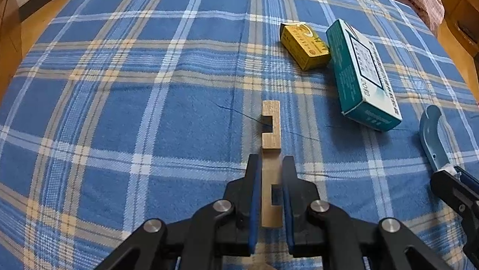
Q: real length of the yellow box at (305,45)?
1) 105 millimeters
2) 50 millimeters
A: 2) 50 millimeters
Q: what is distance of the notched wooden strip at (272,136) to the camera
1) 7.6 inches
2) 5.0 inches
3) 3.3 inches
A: 2) 5.0 inches
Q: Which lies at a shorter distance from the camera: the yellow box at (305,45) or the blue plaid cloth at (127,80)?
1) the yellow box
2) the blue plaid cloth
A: 2) the blue plaid cloth
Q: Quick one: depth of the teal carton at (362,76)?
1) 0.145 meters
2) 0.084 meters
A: 1) 0.145 meters
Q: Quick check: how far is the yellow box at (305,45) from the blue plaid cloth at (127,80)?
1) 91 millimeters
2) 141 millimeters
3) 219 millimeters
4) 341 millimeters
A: 2) 141 millimeters
